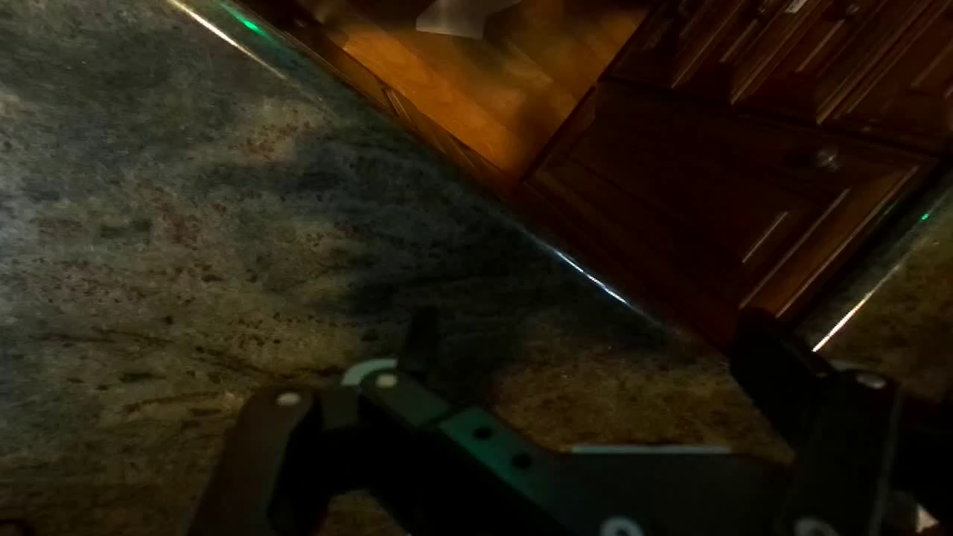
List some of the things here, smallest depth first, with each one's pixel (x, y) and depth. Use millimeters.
- brown wooden cabinet: [907, 99]; 564 mm
- brown wooden cabinet: [835, 43]; 687 mm
- brown wooden cabinet: [723, 212]; 700 mm
- brown wooden cabinet: [752, 36]; 844 mm
- brown wooden cabinet: [671, 44]; 1054 mm

